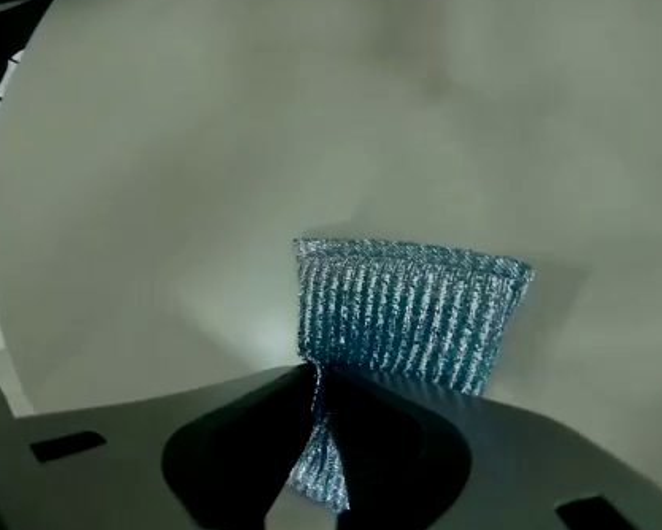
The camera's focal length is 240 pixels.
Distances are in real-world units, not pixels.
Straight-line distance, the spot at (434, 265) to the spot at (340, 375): 66 mm.
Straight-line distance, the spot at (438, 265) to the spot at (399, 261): 19 mm.
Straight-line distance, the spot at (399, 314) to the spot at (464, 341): 35 mm.
